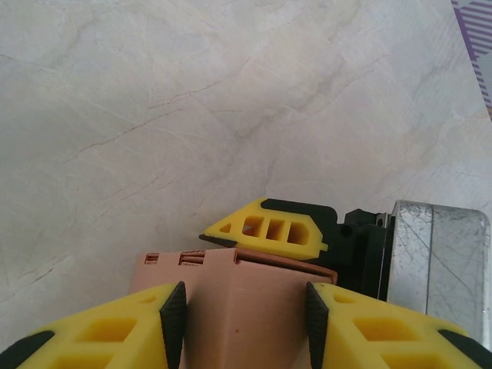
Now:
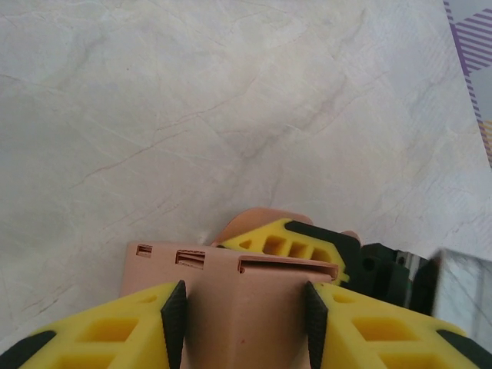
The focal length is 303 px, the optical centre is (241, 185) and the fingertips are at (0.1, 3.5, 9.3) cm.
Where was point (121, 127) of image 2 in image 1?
[113, 104]
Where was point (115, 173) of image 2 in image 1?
[109, 149]
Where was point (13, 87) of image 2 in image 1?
[7, 65]
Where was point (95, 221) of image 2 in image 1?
[89, 195]
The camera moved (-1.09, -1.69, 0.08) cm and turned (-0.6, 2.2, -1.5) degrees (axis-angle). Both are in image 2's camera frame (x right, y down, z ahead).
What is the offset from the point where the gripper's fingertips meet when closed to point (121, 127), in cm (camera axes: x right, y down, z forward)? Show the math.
Match in image 1: (113, 104)
Lens distortion: small
Without the rotation = (113, 104) rotated by (0.6, -2.2, 1.5) degrees = (101, 96)
Shift in y = 96 - 127 = -31 px
Pixels from centre = 96 - 185 = -89 px
Depth = (focal length · move down - pixels from centre · move ahead) / shift = (303 · (-1.69) - (-89) · 0.08) / (-31) = (-512.07 - (-7.12)) / (-31) = -504.95 / (-31) = 16.3 cm
Right of the camera = (x - centre x) · depth / focal length = (121 - 241) · 16.3 / 303 = -6.5 cm
Down from the camera = (y - centre y) · depth / focal length = (127 - 185) · 16.3 / 303 = -3.1 cm
Offset = (right, down, depth) - fingertips = (-6.5, -3.1, 16.3) - (0.1, 3.5, 9.3) = (-6.6, -6.6, 7.0) cm
Between the fingers? no
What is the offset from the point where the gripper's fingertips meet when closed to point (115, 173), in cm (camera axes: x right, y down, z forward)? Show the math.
Match in image 1: (109, 149)
Lens distortion: small
Without the rotation = (109, 149) rotated by (0.6, -2.2, 1.5) degrees = (96, 141)
Shift in y = 141 - 173 = -32 px
Pixels from centre = 141 - 185 = -44 px
Depth = (focal length · move down - pixels from centre · move ahead) / shift = (303 · (-1.69) - (-44) · 0.08) / (-32) = (-512.07 - (-3.52)) / (-32) = -508.55 / (-32) = 15.9 cm
Right of the camera = (x - centre x) · depth / focal length = (115 - 241) · 15.9 / 303 = -6.6 cm
Down from the camera = (y - centre y) · depth / focal length = (173 - 185) · 15.9 / 303 = -0.6 cm
Offset = (right, down, depth) - fingertips = (-6.6, -0.6, 15.9) - (0.1, 3.5, 9.3) = (-6.7, -4.1, 6.6) cm
Between the fingers? no
